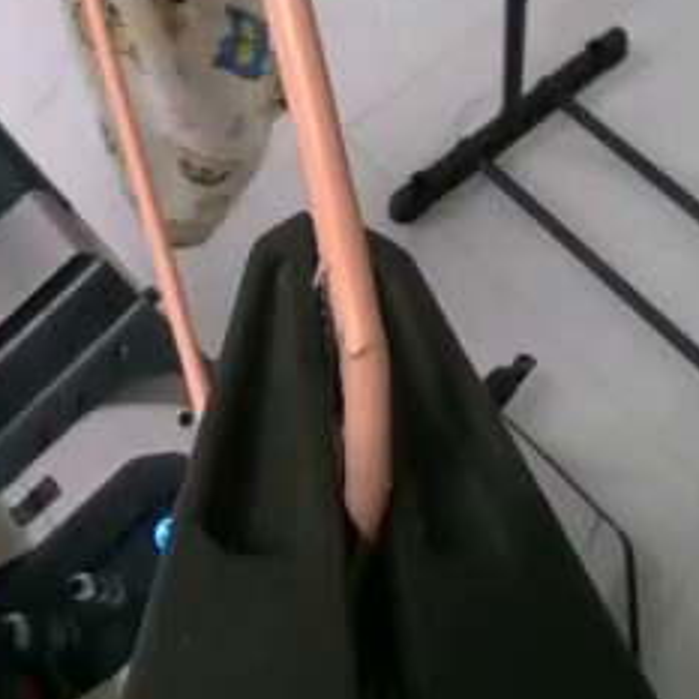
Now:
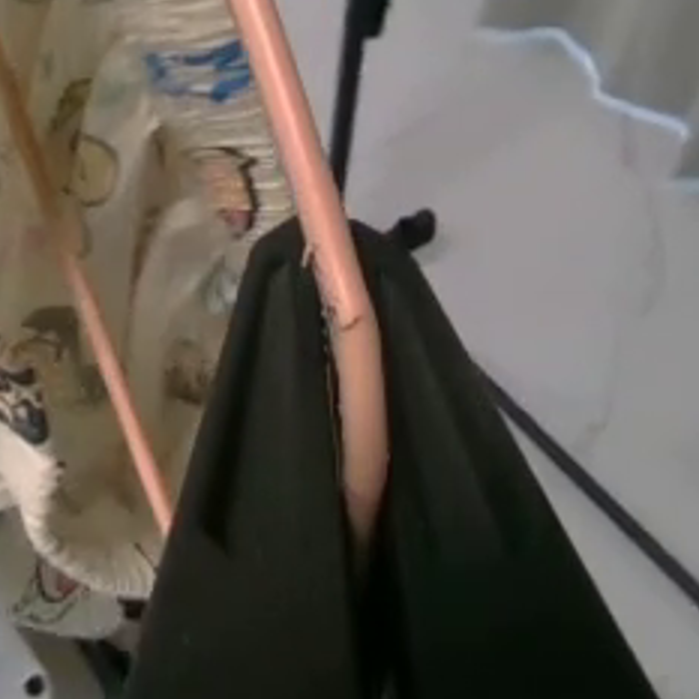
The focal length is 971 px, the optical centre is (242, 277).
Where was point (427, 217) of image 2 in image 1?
[618, 36]
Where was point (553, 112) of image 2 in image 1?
out of view
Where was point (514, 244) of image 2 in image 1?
out of view
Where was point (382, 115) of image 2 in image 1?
out of view
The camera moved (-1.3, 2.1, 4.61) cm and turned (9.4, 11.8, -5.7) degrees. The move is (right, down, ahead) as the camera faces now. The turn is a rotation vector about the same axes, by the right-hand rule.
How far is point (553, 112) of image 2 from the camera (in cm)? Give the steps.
Same point in image 1: out of view, so can't triangulate
Depth by eye ≈ 152.7 cm
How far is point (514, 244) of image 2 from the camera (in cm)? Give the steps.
Same point in image 1: out of view, so can't triangulate
Depth by eye ≈ 138.1 cm
